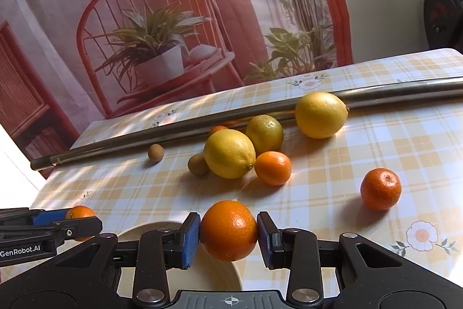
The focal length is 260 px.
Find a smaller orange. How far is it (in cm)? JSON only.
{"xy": [272, 167], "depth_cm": 26.8}
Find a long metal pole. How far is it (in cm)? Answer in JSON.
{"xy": [184, 132], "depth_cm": 40.3}
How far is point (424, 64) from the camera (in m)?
0.349
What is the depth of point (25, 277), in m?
0.053
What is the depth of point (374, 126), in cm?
28.9
